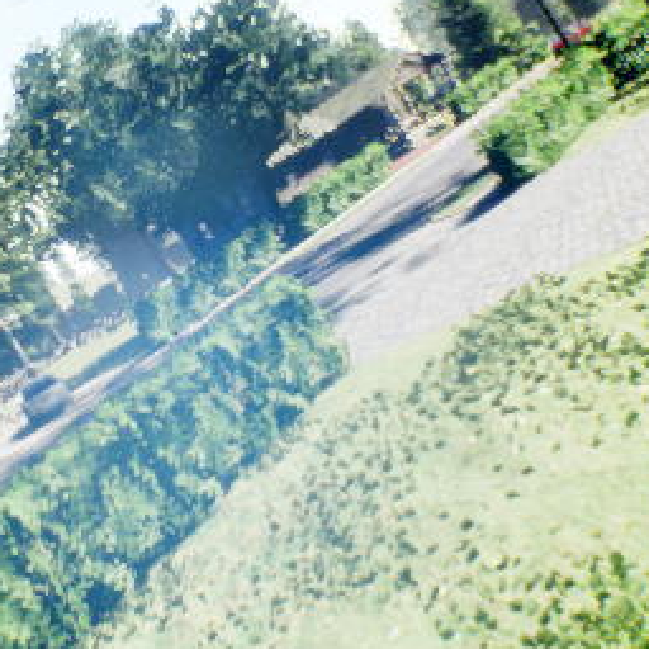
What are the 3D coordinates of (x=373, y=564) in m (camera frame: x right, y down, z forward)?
(0.37, 2.17, 8.06)

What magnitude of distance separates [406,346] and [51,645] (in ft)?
23.0

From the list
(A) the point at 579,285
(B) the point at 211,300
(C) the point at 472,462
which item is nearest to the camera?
(C) the point at 472,462

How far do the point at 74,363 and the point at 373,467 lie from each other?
46.4 m

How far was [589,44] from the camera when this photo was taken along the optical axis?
28.1m

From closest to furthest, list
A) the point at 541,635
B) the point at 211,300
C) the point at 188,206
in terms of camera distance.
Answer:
the point at 541,635 → the point at 211,300 → the point at 188,206

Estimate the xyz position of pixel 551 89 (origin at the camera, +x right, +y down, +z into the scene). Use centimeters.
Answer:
(627, -682, 2446)

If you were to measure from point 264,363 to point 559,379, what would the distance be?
6.14 metres

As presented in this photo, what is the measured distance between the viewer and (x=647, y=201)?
12.8 m

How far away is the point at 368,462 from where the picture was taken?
31.6 feet

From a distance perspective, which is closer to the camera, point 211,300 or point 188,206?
point 211,300

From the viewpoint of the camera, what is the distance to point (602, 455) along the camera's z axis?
7332 mm

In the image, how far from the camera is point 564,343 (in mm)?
9076

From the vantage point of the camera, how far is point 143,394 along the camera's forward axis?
456 inches

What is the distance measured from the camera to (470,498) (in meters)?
8.03

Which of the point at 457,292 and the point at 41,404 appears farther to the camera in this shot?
the point at 41,404

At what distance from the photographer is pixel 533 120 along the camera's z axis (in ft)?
76.2

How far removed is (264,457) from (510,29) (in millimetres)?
60908

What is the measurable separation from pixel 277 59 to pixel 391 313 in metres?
26.1

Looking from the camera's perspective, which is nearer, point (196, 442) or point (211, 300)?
point (196, 442)

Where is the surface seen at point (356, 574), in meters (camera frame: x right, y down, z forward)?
(0.21, 2.29, 8.12)

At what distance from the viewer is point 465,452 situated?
28.1ft

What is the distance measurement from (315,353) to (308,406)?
1.19 meters
